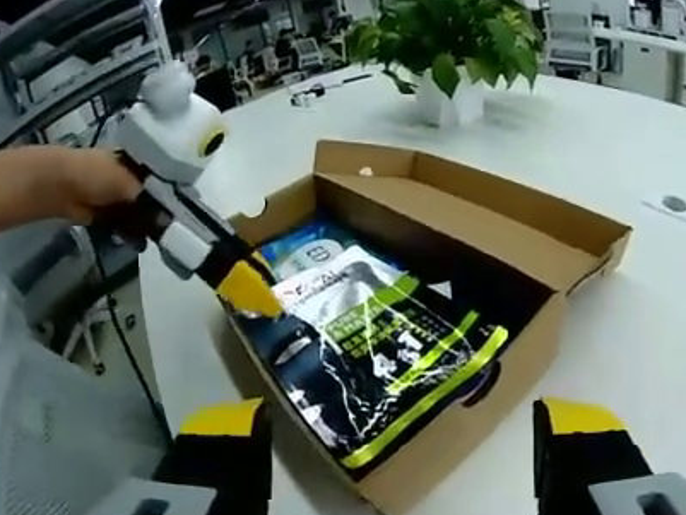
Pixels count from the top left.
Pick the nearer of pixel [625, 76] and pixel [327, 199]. pixel [327, 199]
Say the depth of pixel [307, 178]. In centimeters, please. 38.6
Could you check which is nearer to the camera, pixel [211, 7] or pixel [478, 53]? pixel [478, 53]
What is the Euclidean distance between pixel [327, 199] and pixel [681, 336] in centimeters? 37.6
